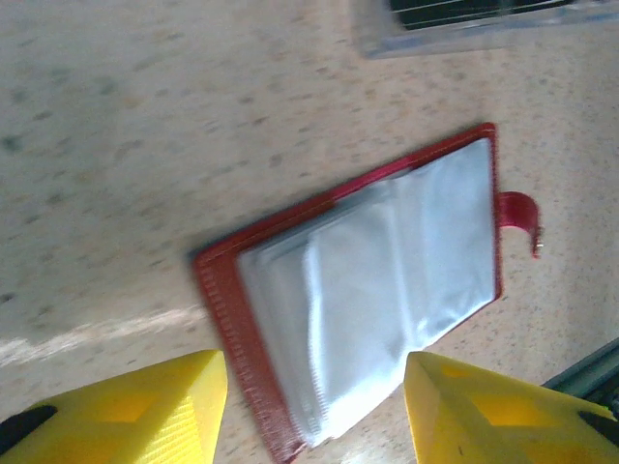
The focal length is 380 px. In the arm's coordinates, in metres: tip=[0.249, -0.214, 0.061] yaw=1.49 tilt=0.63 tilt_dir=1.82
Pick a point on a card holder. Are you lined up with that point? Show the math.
Card holder: at (242, 287)
Going straight down, the gripper lands at: (240, 300)
Error right in the image ≈ 0.001 m
Error up in the image ≈ 0.004 m
Image right, in the arm's axes = (cos(yaw), sin(yaw)) = (cos(1.49), sin(1.49)) = (0.081, 0.997)
Image up, in the arm's axes = (-sin(yaw), cos(yaw)) = (-0.997, 0.081)
Move = error right * image right + error up * image up = 0.001 * (0.081, 0.997) + 0.004 * (-0.997, 0.081) = (-0.004, 0.001) m
Target = tip + move = (0.249, -0.214) + (-0.004, 0.001) = (0.245, -0.213) m
Distance to move = sqrt((-0.004)^2 + 0.001^2) = 0.004 m
Lined up (within 0.02 m)? 0.004 < 0.02, so yes
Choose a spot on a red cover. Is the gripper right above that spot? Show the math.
Red cover: at (220, 282)
Going straight down, the gripper lands at: (240, 300)
Error right in the image ≈ -0.007 m
Error up in the image ≈ 0.007 m
Image right, in the arm's axes = (cos(yaw), sin(yaw)) = (cos(1.49), sin(1.49)) = (0.081, 0.997)
Image up, in the arm's axes = (-sin(yaw), cos(yaw)) = (-0.997, 0.081)
Move = error right * image right + error up * image up = -0.007 * (0.081, 0.997) + 0.007 * (-0.997, 0.081) = (-0.008, -0.006) m
Target = tip + move = (0.249, -0.214) + (-0.008, -0.006) = (0.241, -0.220) m
Distance to move = sqrt((-0.008)^2 + (-0.006)^2) = 0.010 m
Lined up (within 0.02 m)? 0.010 < 0.02, so yes
